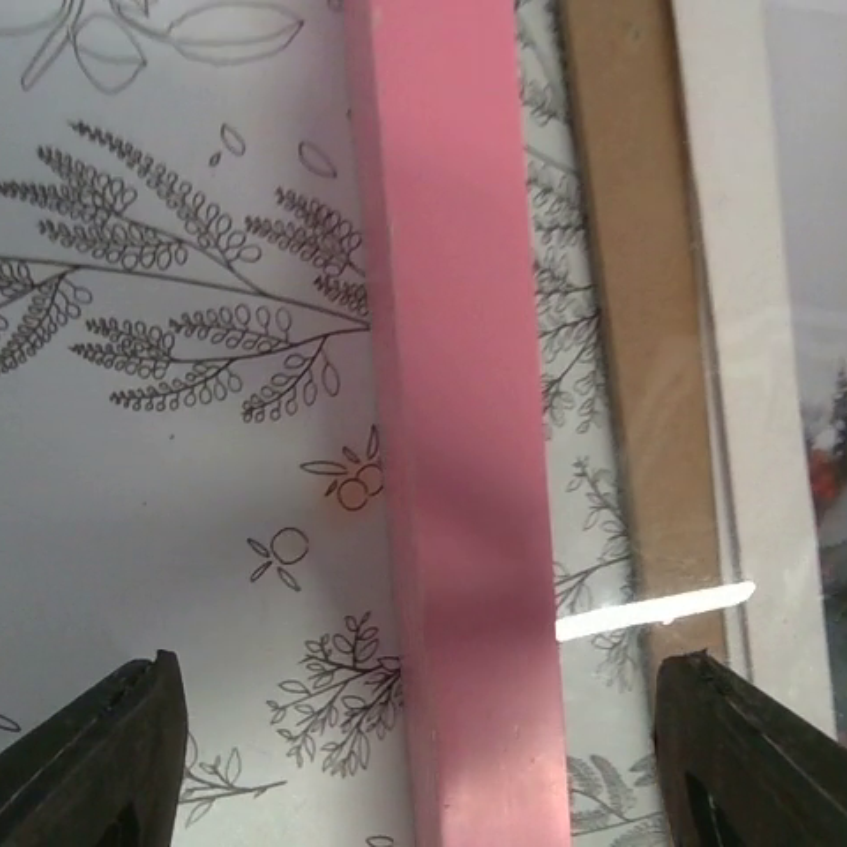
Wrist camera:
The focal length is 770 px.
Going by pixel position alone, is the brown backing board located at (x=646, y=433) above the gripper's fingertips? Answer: Yes.
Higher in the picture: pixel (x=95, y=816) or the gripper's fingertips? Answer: The gripper's fingertips are higher in the picture.
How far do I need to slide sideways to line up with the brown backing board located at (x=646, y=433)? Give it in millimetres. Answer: Approximately 44 mm to the right.
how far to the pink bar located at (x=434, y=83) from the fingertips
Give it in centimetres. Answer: That's about 8.5 cm.
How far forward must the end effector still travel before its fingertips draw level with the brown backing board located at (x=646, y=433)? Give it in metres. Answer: That'd be 0.062 m.
